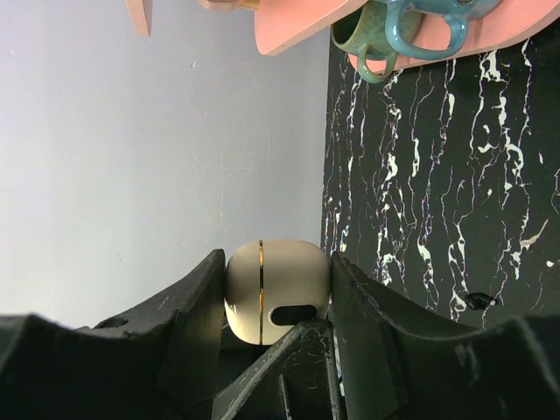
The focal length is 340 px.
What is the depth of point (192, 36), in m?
0.670
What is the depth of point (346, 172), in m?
0.648
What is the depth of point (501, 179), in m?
0.346
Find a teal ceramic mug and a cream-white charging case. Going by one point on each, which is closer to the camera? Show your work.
Teal ceramic mug: pixel (359, 34), depth ~ 40.0 cm
Cream-white charging case: pixel (276, 279), depth ~ 13.2 cm
Compare the depths: 13.2 < 40.0
Closer to the camera: cream-white charging case
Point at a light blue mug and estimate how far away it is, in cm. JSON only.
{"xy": [456, 12], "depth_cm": 31.8}
